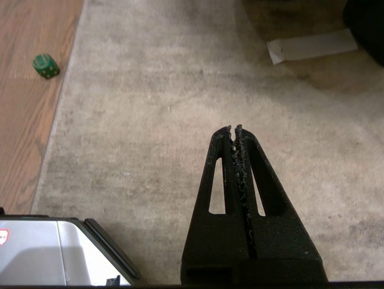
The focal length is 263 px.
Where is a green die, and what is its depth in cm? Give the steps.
Location: (45, 66)
Endpoints: (37, 72), (54, 60)
Size in pixels = √((54 − 37)² + (72 − 60)²) = 21 px
Physical size ≈ 5.7 cm
Depth = focal length × physical size ÷ size in pixels = 263 × 5.7 ÷ 21 = 71.4 cm
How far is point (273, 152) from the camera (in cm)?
68.9
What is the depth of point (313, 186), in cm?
66.1
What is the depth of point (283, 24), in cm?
82.1
